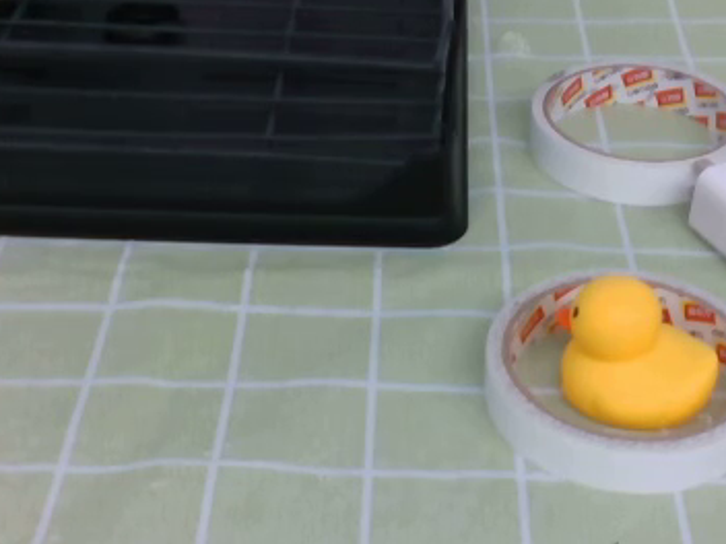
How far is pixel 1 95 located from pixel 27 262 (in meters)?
0.078

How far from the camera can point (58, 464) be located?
400mm

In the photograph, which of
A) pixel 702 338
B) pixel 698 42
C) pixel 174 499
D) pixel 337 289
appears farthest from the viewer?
pixel 698 42

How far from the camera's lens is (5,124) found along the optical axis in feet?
1.661

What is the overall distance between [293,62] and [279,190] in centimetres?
7.2

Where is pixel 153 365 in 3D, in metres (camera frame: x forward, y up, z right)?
(0.438, -0.033, -0.073)

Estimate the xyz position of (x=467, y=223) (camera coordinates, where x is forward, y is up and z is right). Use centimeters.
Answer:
(50.3, 2.0, 4.2)

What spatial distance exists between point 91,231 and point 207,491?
0.147m

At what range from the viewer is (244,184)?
49.3 centimetres

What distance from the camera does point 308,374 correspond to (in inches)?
17.06

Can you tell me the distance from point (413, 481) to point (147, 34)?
11.17 inches

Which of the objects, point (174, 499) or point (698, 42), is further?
point (698, 42)

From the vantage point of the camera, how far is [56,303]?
465 millimetres

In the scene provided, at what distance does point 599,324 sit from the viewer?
0.403 metres

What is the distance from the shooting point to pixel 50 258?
19.21 inches

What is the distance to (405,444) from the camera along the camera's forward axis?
15.97 inches

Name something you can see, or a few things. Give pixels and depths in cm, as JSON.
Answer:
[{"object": "yellow rubber duck", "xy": [636, 353], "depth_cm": 40.3}, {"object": "rack", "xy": [126, 64], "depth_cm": 54.0}]

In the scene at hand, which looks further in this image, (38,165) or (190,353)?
(38,165)
